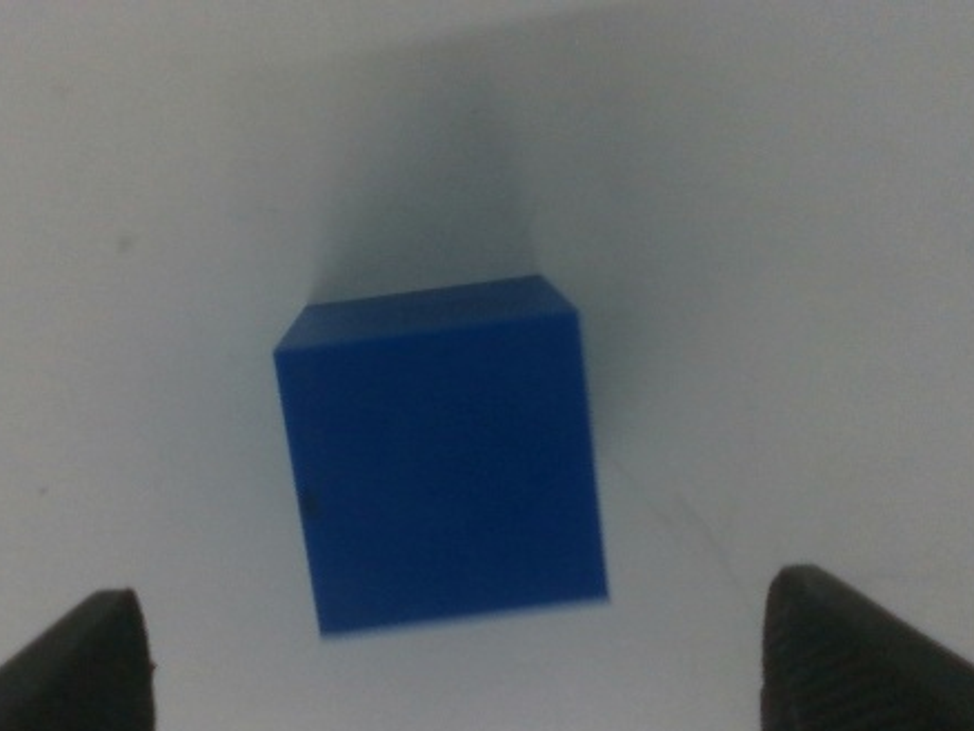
(1) How much reach is still needed along the approach axis to get level with the blue cube? Give it in millimetres. Reply in plain English.
Solution: The along-axis distance from the fingertips to the blue cube works out to 48 millimeters.
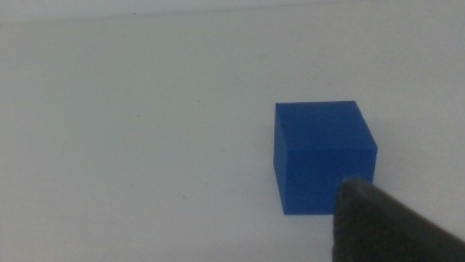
(2) How much reach is still needed along the approach axis to get level with the blue cube? Give it in millimetres. Reply in plain English.
Solution: The along-axis distance from the fingertips to the blue cube works out to 172 millimeters.
